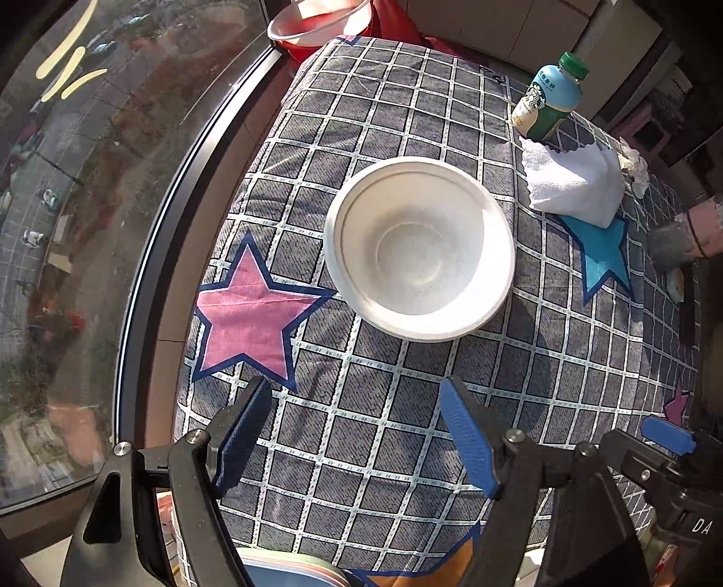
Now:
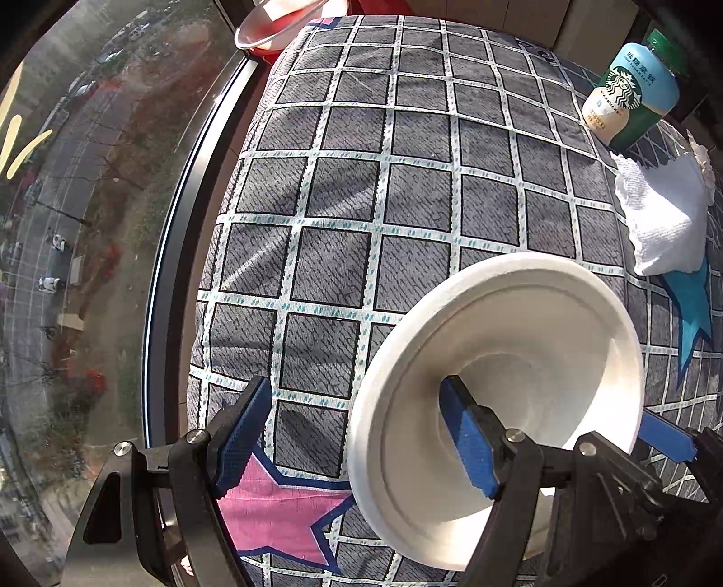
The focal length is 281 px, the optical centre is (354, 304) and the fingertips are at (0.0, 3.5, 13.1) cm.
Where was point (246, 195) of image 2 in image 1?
[286, 130]
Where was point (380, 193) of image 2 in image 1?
[360, 140]
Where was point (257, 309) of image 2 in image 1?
[282, 183]
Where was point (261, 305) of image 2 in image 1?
[285, 181]
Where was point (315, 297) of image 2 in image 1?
[316, 180]
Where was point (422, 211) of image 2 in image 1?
[381, 151]
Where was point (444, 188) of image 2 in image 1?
[396, 142]
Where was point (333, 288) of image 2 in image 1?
[327, 178]
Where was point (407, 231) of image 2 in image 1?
[371, 159]
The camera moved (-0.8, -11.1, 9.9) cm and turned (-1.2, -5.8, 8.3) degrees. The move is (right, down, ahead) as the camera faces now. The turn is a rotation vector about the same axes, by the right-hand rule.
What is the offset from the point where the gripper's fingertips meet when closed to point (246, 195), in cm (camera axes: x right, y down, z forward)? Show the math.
Match in image 1: (286, 130)
Lens distortion: too large to triangulate
Depth ≈ 15.2 cm
Right of the camera ≈ -6.6 cm
Down from the camera ≈ -6.6 cm
From the fingertips = (right, down, depth) - fingertips = (-6.6, -6.6, 15.2) - (0.0, 3.5, 13.1) = (-6.6, -10.1, 2.1) cm
Between the fingers? no
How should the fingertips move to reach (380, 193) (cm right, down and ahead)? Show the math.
Match in image 1: (360, 140)
Lens distortion: too large to triangulate
Depth ≈ 14.3 cm
Right of the camera ≈ 1.4 cm
Down from the camera ≈ -6.0 cm
From the fingertips = (right, down, depth) - fingertips = (1.4, -6.0, 14.3) - (0.0, 3.5, 13.1) = (1.4, -9.5, 1.2) cm
Between the fingers? no
